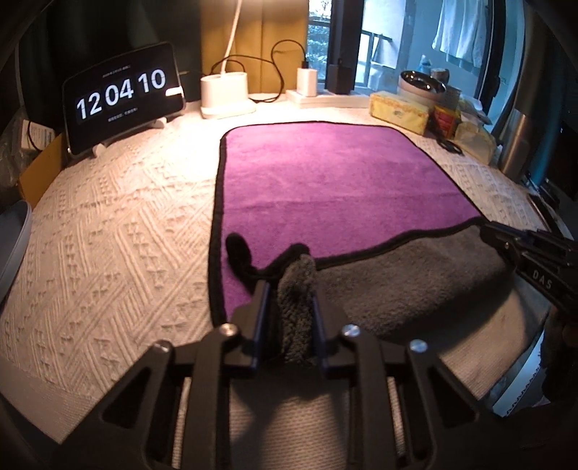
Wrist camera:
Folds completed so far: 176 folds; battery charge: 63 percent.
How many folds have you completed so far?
You have completed 176 folds so far.
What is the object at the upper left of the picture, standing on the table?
It is a dark screen showing the time in white digits.
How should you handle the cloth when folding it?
Grip an edge gently and lift slowly.
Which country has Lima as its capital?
Peru
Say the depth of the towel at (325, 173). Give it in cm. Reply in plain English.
Approximately 22.2 cm.
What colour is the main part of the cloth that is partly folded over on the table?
The main part of the cloth is purple.
